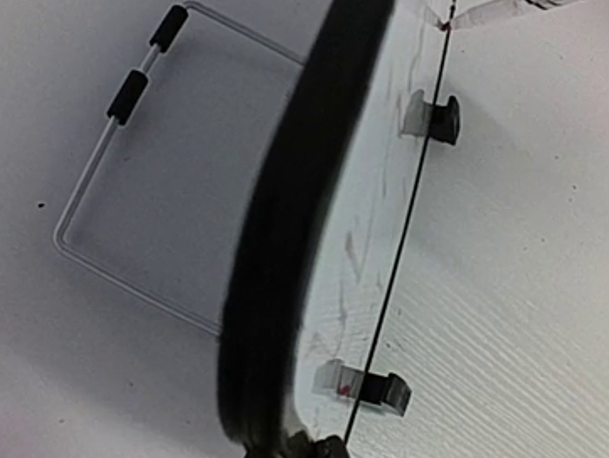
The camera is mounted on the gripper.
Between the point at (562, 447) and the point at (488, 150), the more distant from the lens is the point at (488, 150).
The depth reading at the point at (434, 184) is 31.3 cm.
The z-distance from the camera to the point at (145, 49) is 29.0 cm.
